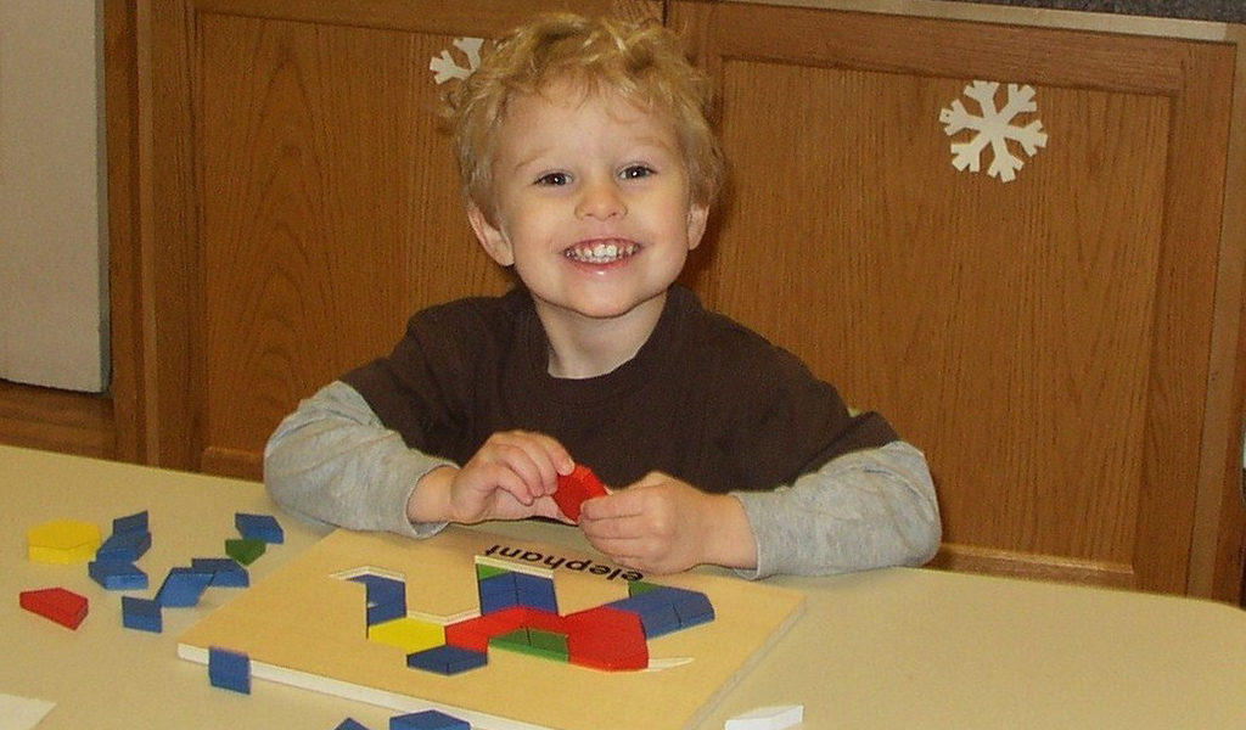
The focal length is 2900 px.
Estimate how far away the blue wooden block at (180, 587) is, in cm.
183.1
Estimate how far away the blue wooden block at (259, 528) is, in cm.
194.9
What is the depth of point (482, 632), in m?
1.772
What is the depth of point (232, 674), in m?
1.718
